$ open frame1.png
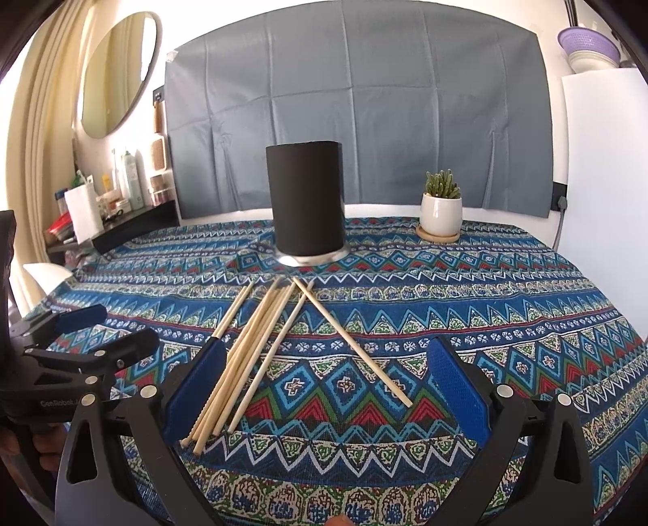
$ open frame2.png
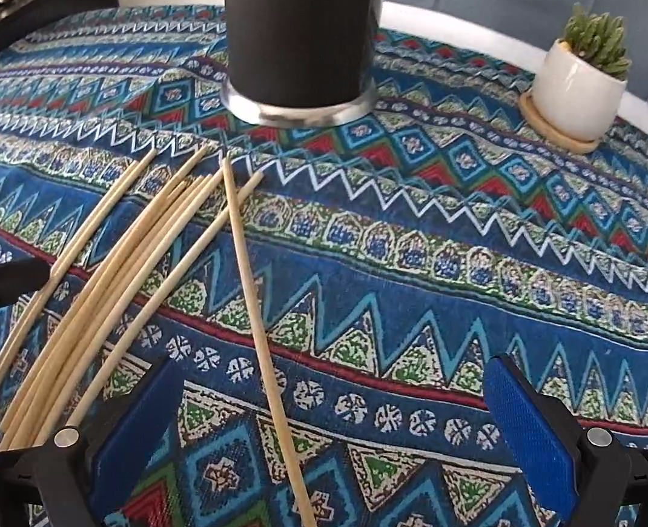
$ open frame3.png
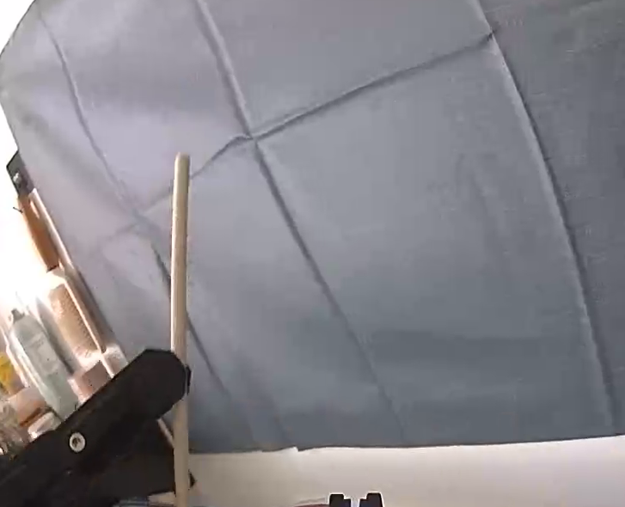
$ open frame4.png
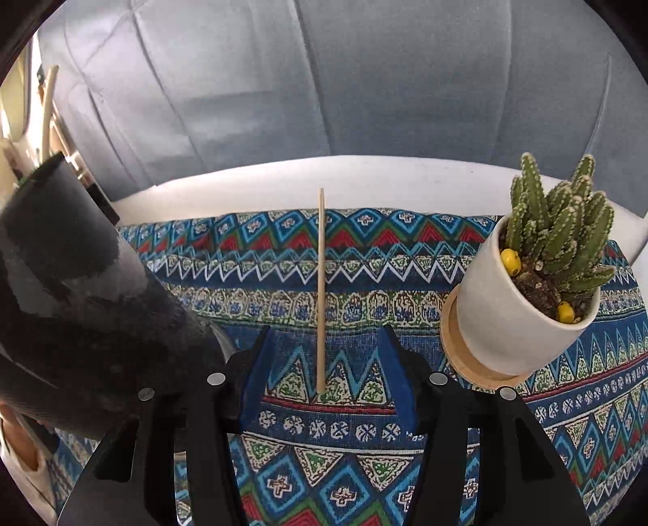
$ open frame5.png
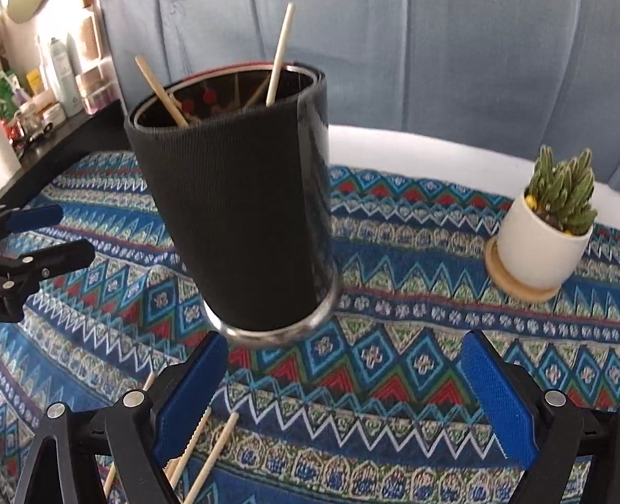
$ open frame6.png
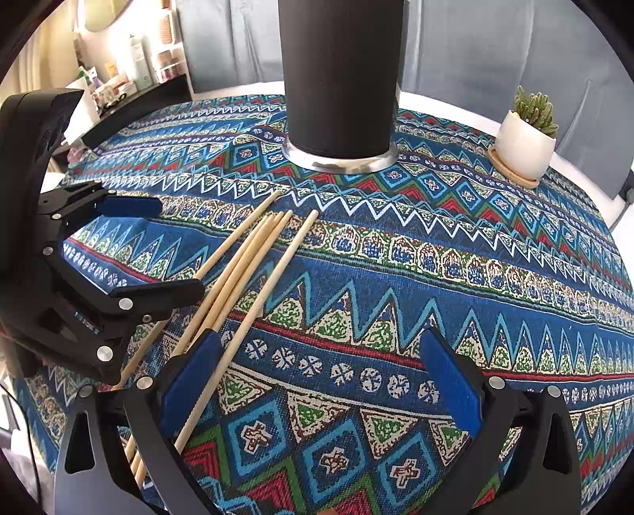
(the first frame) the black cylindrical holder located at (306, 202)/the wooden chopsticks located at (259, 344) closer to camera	The wooden chopsticks
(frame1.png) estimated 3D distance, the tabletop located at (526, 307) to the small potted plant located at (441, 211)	0.217 m
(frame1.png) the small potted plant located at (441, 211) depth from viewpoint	0.371 m
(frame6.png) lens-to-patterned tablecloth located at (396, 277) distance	0.135 m
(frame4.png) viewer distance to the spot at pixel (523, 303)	0.071 m
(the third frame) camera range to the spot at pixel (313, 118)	0.391 m
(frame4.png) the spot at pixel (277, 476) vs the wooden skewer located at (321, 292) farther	The wooden skewer located at (321, 292)
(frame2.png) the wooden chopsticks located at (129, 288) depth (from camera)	0.154 m
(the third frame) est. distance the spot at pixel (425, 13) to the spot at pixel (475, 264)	0.177 m
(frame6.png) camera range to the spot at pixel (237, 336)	0.115 m
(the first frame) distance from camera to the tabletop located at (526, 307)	0.206 m
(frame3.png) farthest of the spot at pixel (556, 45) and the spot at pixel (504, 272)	The spot at pixel (504, 272)
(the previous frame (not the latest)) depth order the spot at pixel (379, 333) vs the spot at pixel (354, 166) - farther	The spot at pixel (354, 166)
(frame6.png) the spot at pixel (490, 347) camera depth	0.106 m
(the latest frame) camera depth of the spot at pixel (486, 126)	0.337 m
